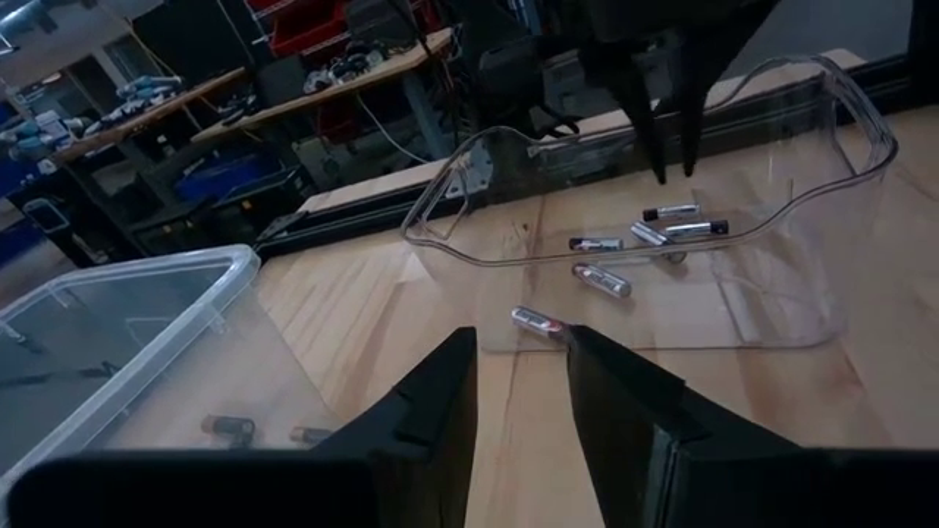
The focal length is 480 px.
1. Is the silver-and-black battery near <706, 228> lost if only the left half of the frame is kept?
yes
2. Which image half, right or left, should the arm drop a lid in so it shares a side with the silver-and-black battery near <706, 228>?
right
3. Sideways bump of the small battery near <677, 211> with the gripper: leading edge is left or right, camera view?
right
